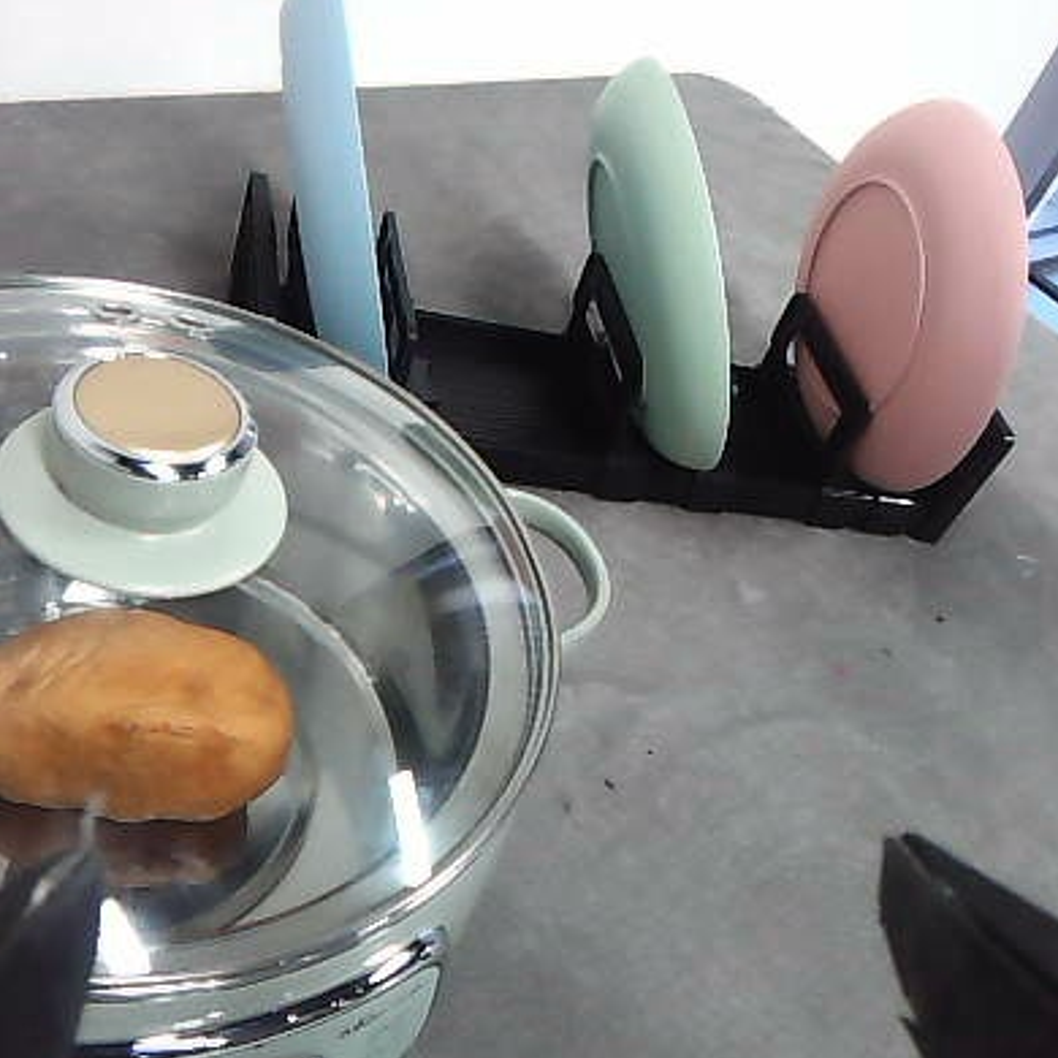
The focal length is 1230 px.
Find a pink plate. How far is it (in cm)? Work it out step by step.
Pixel: (915, 297)
Edges: (911, 107), (911, 489)
Size in pixels = 489 - 107 = 382 px
Real size: about 19.0 cm
Distance from the camera = focal length * real size / size in pixels = 1230 * 19.0 / 382 = 61.2 cm
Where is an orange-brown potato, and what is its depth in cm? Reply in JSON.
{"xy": [126, 717], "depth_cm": 35.1}
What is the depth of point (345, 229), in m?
0.478
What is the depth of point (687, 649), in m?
0.586
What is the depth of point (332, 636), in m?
0.457
